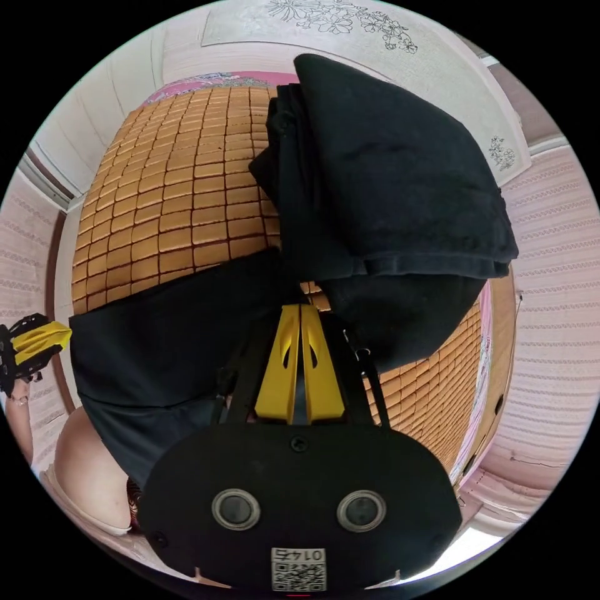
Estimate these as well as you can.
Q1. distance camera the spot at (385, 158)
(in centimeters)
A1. 7.6 centimeters

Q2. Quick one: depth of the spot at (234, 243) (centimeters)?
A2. 18.4 centimeters

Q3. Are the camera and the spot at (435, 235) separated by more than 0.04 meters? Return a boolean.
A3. True

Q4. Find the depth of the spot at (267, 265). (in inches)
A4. 7.5 inches

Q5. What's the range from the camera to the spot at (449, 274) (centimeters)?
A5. 11.2 centimeters

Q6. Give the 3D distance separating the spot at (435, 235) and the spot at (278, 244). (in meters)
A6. 0.161 meters

